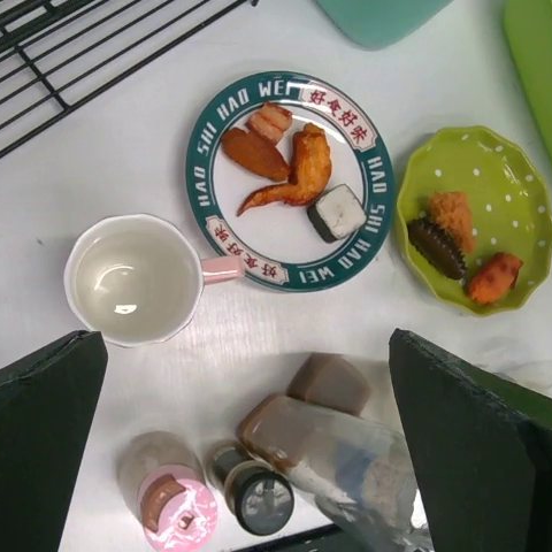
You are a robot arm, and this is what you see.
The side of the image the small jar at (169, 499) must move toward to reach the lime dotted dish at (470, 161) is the right.
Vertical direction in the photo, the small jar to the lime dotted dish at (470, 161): up.
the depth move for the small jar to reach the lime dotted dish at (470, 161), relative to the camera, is farther
